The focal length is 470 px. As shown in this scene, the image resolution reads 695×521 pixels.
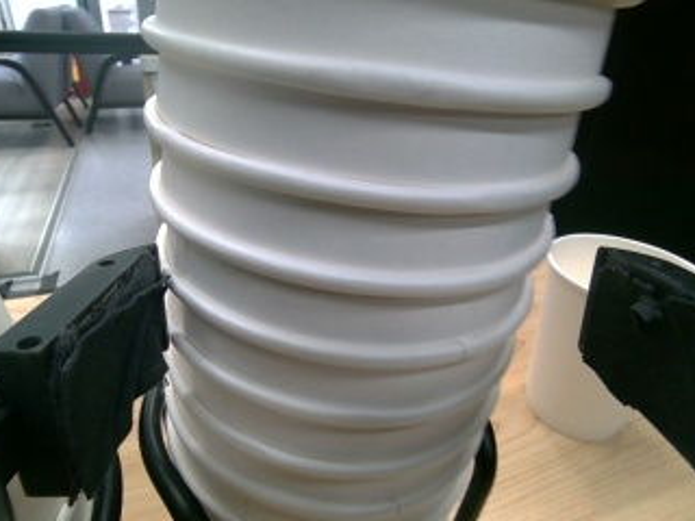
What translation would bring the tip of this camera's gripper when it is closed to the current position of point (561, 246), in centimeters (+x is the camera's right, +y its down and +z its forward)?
(12.9, -1.6, 18.7)

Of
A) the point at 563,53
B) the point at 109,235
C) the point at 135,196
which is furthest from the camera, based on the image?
the point at 135,196

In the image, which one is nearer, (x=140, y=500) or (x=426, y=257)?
(x=426, y=257)

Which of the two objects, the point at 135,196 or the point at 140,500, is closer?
the point at 140,500

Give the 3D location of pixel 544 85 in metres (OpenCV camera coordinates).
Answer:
(0.023, -0.021, 0.057)

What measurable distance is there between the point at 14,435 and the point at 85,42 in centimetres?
108.8

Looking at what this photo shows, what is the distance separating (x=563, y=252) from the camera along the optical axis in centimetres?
30.2

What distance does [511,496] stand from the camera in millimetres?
264

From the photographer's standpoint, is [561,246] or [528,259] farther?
[561,246]

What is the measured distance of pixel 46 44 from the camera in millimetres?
894

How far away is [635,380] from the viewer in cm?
8.8

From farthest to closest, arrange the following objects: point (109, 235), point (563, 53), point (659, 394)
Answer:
point (109, 235) > point (659, 394) > point (563, 53)

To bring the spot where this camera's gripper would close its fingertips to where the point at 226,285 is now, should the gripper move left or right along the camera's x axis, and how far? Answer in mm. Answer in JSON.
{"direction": "left", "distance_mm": 22}

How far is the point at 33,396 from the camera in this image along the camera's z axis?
0.060 meters

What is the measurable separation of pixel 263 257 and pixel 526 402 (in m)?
0.313

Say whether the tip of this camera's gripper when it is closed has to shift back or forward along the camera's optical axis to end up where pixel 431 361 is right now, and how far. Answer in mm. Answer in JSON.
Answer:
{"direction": "back", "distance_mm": 44}

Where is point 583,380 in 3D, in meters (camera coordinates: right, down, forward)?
(0.138, 0.071, 0.283)

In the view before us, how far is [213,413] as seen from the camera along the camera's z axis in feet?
0.270

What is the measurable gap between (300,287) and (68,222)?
2262mm

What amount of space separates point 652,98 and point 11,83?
10.098 feet

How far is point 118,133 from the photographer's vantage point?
3218 mm

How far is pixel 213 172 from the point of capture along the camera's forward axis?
6.3 cm

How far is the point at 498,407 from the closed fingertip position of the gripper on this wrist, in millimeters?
249

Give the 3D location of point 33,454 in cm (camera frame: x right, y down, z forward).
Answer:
(-4.4, 2.7, 6.4)

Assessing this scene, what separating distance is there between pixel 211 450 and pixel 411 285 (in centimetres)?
5.3

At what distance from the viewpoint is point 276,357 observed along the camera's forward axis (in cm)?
7.2
